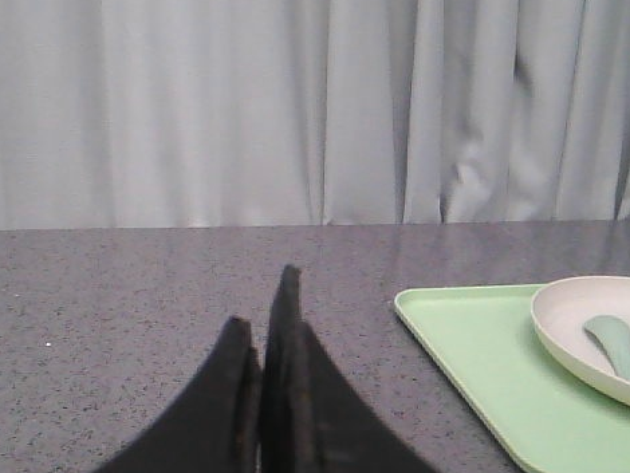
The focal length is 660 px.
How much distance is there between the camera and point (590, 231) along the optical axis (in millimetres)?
892

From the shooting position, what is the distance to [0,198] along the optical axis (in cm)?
74.6

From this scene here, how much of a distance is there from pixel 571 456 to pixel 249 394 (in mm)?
389

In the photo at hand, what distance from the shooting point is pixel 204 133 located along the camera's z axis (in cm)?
77.9

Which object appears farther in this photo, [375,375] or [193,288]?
[193,288]

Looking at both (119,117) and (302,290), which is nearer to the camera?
(302,290)

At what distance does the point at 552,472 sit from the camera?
0.42 metres

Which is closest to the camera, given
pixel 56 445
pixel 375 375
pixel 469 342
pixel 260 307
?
pixel 56 445

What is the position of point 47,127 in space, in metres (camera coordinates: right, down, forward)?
(-0.304, -0.124, 0.731)

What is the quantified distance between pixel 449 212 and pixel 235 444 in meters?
0.85

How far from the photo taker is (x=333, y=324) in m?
0.59

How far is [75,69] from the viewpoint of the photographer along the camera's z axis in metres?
0.72

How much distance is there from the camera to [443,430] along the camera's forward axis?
0.45 m

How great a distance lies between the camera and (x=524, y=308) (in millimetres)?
636

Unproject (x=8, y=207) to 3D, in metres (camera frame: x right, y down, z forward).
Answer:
(-0.358, -0.034, 0.752)

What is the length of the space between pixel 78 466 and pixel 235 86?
0.49 metres

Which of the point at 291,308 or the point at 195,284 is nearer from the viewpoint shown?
the point at 291,308

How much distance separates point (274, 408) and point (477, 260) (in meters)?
0.69

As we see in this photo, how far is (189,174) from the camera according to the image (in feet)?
2.60

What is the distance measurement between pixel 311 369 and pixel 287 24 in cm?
71.3

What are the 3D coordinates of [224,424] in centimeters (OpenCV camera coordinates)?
(-1.1, 2.3, 8.1)

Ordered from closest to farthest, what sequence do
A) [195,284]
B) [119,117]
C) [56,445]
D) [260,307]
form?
[56,445] < [260,307] < [195,284] < [119,117]

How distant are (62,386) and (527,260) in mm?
530
